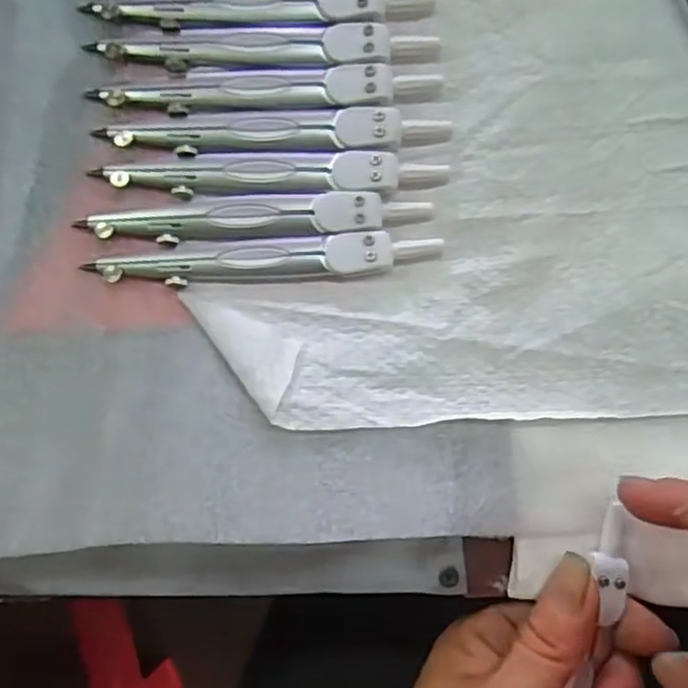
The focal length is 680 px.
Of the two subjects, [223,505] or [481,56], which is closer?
[223,505]

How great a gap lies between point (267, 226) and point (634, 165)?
13.6 centimetres

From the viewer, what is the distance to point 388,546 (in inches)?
9.74

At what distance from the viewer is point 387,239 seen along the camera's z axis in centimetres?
24.5

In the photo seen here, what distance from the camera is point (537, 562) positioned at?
242mm

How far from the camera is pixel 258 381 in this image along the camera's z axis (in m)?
0.23

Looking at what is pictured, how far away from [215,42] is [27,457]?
165mm

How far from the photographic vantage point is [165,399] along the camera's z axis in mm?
230

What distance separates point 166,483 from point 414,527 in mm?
79

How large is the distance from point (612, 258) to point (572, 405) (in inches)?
2.19

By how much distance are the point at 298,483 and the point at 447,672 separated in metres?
0.09

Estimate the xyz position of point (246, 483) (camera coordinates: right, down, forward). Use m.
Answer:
(-0.031, 0.045, 0.219)

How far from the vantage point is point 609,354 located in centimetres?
24.6

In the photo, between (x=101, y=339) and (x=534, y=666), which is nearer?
(x=534, y=666)

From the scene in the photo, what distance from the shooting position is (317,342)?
0.24 m

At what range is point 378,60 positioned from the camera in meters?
0.25

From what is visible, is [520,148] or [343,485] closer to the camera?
[343,485]

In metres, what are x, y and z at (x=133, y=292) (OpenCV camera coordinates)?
(-0.078, -0.019, 0.252)

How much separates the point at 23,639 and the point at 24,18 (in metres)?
0.99

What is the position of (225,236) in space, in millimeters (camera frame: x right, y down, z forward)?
(-44, -40, 252)

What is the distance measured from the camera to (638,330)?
0.805 feet
